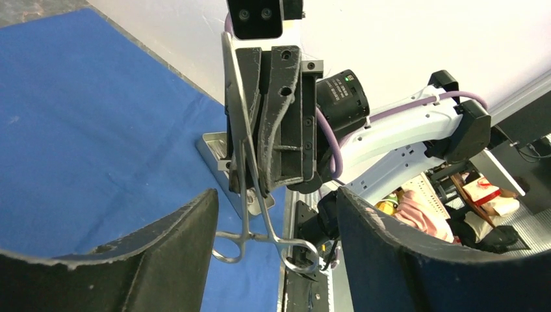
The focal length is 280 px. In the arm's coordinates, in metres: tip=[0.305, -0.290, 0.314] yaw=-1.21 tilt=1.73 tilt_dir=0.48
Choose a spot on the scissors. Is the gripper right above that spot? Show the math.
Scissors: at (243, 158)
Going straight down, the gripper lands: below the picture
Error right in the picture: about -0.024 m
Error up in the picture: about 0.005 m
Picture right, in the arm's axes = (cos(yaw), sin(yaw)) = (cos(-1.21), sin(-1.21)) = (0.353, -0.936)
Picture up, in the arm's axes = (-sin(yaw), cos(yaw)) = (0.936, 0.353)
Move = error right * picture right + error up * picture up = -0.024 * (0.353, -0.936) + 0.005 * (0.936, 0.353) = (-0.004, 0.024) m
Goal = tip + move = (0.305, -0.290) + (-0.004, 0.024) = (0.301, -0.266) m
Length of the move = sqrt((-0.004)^2 + 0.024^2) = 0.024 m
Lined up (within 0.02 m)? 0.024 >= 0.02, so no
